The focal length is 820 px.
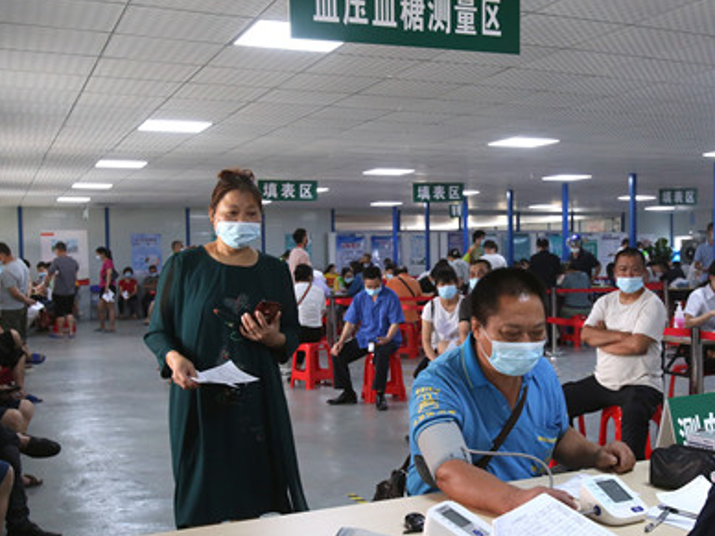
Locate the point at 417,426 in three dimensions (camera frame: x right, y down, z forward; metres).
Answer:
(0.17, 0.44, 2.26)

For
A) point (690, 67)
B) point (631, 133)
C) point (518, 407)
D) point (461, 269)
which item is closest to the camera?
point (518, 407)

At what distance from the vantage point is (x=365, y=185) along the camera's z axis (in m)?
17.0

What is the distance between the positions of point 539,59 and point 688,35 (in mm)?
1086

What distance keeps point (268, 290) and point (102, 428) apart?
186 inches

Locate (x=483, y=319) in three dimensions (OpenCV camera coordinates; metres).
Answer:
(0.37, 0.15, 2.41)

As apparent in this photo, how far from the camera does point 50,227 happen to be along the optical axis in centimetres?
2208

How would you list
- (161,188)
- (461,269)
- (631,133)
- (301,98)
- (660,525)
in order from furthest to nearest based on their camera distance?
(161,188), (461,269), (631,133), (301,98), (660,525)

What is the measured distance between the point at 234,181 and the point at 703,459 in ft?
5.63

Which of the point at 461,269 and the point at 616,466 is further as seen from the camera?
the point at 461,269

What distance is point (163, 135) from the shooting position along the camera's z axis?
9728mm

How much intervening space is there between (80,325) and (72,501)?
46.6ft

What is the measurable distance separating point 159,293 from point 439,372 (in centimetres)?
95

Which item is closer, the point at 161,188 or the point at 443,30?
the point at 443,30

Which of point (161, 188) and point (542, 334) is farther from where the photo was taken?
point (161, 188)

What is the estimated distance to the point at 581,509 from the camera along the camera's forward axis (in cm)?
202

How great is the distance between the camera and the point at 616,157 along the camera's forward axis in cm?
1237

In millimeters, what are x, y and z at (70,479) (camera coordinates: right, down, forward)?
(-1802, 1340, 5317)

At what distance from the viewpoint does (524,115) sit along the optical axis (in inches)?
332

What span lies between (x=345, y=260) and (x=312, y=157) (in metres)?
10.4

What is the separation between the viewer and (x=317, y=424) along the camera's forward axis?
6828 millimetres

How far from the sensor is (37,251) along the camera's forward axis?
21860mm

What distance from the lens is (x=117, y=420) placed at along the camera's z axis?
7196mm
